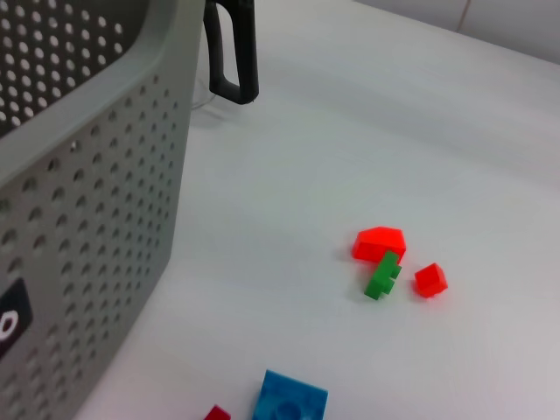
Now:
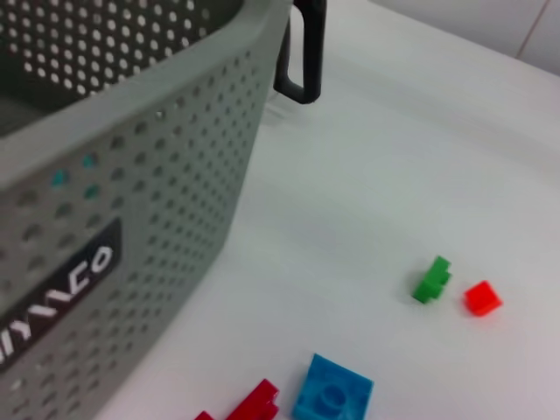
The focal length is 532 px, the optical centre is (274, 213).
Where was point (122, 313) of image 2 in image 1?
[46, 368]
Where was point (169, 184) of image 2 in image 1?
[79, 228]
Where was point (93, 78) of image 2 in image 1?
[12, 103]
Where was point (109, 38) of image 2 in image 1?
[23, 62]
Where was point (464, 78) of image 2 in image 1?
[404, 59]
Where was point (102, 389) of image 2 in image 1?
out of view
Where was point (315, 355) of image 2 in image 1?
[267, 372]
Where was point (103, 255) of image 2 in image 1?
[9, 320]
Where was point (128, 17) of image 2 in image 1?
[39, 38]
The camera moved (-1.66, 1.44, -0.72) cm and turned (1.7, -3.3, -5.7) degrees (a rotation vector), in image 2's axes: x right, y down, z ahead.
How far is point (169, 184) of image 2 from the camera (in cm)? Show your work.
Same point in image 1: (79, 228)
Lens distortion: small
Corrected for the turn = (79, 228) rotated by (-1.7, 3.3, 5.7) degrees = (112, 226)
Shift in x = 112 − 169 = -57 px
Pixels from centre = 112 − 274 = -162 px
Depth = (focal length × move right − pixels from centre × move ahead) / shift = (532 × (-1.66) − (-162) × (-0.72)) / (-57) = (-883.12 − 116.64) / (-57) = -999.76 / (-57) = 17.5 cm
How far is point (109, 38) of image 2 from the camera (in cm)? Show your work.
Same point in image 1: (23, 62)
Lens distortion: small
Corrected for the turn = (23, 62) rotated by (-1.7, 3.3, 5.7) degrees = (76, 60)
Shift in x = 76 − 109 = -33 px
Pixels from centre = 76 − 274 = -198 px
Depth = (focal length × move right − pixels from centre × move ahead) / shift = (532 × (-1.66) − (-198) × (-0.72)) / (-33) = (-883.12 − 142.56) / (-33) = -1025.68 / (-33) = 31.1 cm
